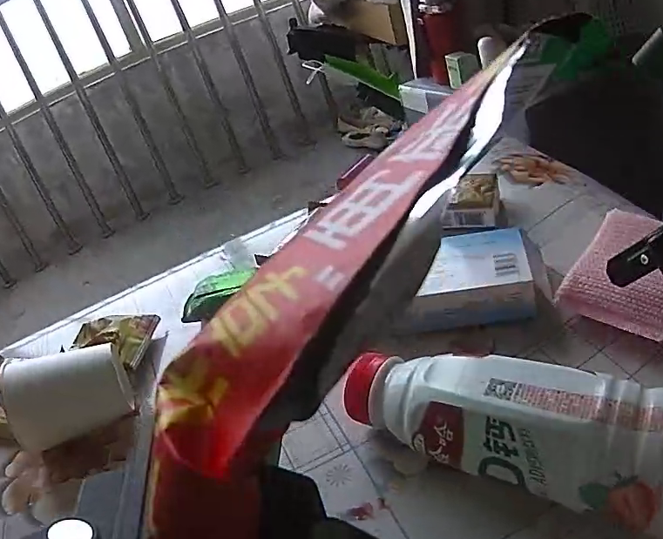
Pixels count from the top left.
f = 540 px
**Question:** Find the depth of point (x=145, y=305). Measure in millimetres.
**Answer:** 505 mm.

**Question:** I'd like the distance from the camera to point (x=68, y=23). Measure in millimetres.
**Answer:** 1689 mm.

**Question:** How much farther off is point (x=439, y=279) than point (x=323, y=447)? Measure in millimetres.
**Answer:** 71 mm.

